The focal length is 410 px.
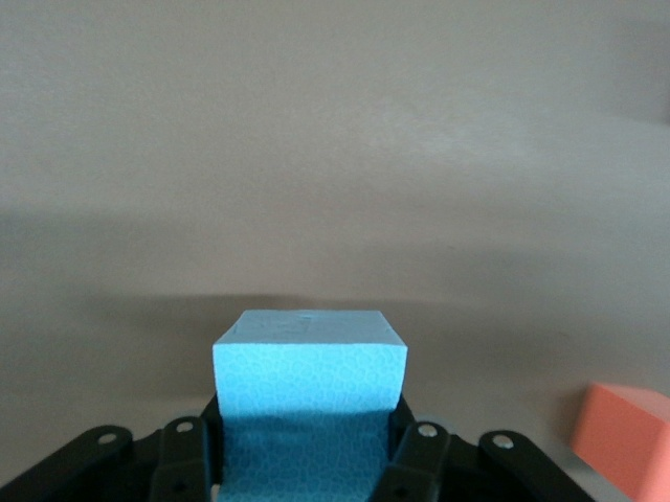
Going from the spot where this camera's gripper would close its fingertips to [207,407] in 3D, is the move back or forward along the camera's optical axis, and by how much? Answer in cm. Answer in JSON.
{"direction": "back", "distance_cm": 3.4}

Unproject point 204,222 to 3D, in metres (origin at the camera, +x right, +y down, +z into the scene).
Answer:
(-0.074, -0.018, 0.224)

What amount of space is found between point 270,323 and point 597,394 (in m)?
0.26

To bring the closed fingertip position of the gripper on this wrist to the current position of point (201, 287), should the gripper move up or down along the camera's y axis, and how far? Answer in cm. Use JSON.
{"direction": "up", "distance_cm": 4.4}

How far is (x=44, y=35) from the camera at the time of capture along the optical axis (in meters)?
0.20

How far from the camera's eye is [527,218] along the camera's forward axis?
0.881ft

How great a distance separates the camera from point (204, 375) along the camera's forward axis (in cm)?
23.7

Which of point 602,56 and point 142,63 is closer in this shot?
point 142,63

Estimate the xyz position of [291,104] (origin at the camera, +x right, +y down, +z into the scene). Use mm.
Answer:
(-26, -84, 224)

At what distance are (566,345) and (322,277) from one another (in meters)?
0.19

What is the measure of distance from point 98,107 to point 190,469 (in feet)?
0.63

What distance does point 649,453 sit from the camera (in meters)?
0.24

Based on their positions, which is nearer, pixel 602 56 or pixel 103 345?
pixel 103 345

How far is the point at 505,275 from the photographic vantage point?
271mm

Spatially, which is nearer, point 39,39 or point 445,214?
point 39,39

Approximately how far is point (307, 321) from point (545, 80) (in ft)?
0.73

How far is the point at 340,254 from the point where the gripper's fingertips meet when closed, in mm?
102

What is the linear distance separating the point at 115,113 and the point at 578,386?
35.0cm

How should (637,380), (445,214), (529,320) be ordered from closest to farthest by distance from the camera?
(445,214)
(529,320)
(637,380)

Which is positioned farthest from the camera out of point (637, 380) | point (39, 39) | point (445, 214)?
point (637, 380)

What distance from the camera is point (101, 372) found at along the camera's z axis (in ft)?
0.74

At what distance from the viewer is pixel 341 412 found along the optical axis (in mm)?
128

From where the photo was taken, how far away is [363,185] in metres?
0.24

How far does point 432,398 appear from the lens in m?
0.27

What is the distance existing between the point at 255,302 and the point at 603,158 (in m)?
0.25

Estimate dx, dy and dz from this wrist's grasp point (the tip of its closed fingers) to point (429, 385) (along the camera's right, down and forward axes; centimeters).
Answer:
(7.2, 2.5, 10.7)

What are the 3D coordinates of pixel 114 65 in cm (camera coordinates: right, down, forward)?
(-11.3, -9.6, 20.3)
